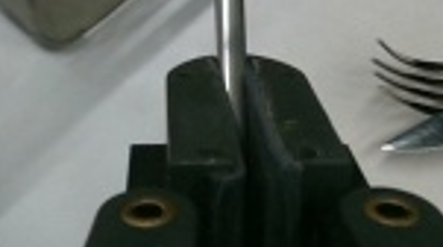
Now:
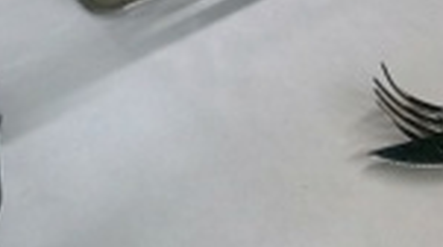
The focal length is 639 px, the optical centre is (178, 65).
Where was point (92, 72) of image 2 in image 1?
[62, 121]
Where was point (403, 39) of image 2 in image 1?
out of view
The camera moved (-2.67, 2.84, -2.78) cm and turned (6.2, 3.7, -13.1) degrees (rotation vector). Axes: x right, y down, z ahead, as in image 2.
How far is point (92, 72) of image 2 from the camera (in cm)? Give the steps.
Same point in image 1: (62, 121)
Lens distortion: small
Without the rotation = (62, 121) rotated by (-6.2, -3.7, 13.1) degrees = (-1, 159)
Shift in x = -1 − 92 = -93 px
Pixels from centre = -1 − 178 = -179 px
Depth = (focal length × move right − pixels from centre × move ahead) ÷ shift = (639 × (-2.67) − (-179) × (-2.78)) ÷ (-93) = (-1706.13 − 497.62) ÷ (-93) = -2203.75 ÷ (-93) = 23.7 cm
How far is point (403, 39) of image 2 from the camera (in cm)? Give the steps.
Same point in image 1: out of view, so can't triangulate
Estimated depth ≈ 28.3 cm
